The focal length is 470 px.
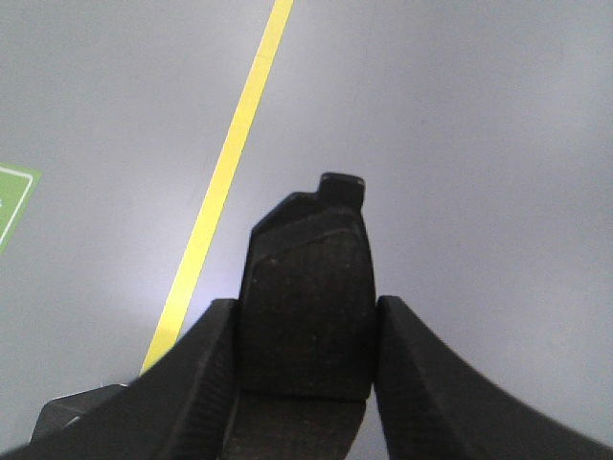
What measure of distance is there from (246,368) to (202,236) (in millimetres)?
1076

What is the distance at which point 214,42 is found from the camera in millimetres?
1362

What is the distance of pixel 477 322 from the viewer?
46.95 inches

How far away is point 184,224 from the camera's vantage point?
3.849ft

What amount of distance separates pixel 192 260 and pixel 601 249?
1053 millimetres

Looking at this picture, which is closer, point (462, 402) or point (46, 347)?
point (462, 402)

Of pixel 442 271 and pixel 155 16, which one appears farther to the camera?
pixel 155 16

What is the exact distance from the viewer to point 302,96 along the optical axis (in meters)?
1.31

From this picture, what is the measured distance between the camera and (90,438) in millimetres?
62

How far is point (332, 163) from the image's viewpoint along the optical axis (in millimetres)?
1210

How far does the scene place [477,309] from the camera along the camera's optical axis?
1.20 m

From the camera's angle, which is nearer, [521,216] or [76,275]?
[76,275]

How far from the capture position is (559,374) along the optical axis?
1167mm

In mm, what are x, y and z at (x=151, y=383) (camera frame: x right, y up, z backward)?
(-26, -28, -78)

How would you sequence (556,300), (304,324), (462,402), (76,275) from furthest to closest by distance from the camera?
(556,300) > (76,275) > (304,324) > (462,402)

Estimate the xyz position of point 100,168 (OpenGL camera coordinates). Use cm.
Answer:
(-49.3, 11.0, -112.8)

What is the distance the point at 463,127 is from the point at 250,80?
60.3 cm

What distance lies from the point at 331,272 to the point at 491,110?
134.7 centimetres

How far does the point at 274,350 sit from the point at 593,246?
4.466 ft

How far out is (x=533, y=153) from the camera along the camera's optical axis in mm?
1314

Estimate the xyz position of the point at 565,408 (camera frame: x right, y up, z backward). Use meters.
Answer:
(0.543, -0.409, -0.999)

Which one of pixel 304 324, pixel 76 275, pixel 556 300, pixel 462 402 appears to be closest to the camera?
pixel 462 402

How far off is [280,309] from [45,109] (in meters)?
1.39
